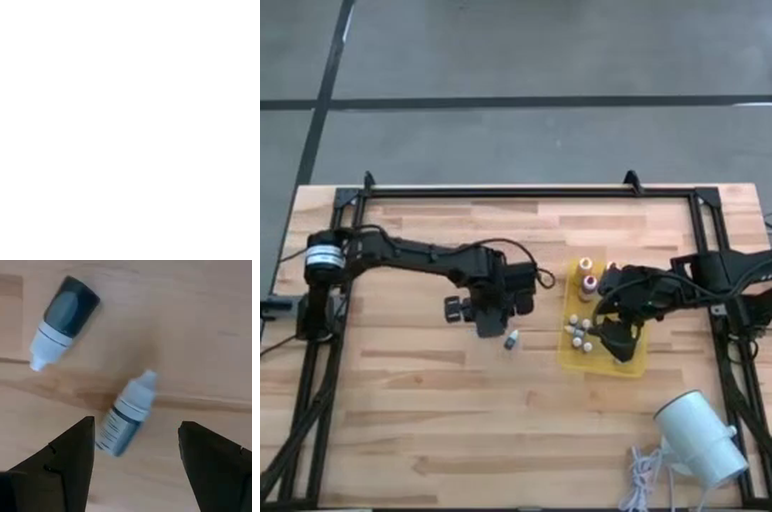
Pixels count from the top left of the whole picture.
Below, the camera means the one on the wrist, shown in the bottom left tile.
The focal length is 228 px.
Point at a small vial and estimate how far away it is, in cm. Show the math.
Position in the image: (125, 413)
Edge pixels: (103, 450), (155, 372)
Size in the image = sqrt((155 - 103)^2 + (450 - 372)^2) = 94 px
Real size ≈ 4.8 cm
Depth = focal length * real size / size in the image = 228 * 4.8 / 94 = 11.6 cm
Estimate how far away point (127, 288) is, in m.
0.116
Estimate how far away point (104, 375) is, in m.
0.128
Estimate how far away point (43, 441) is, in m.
0.140
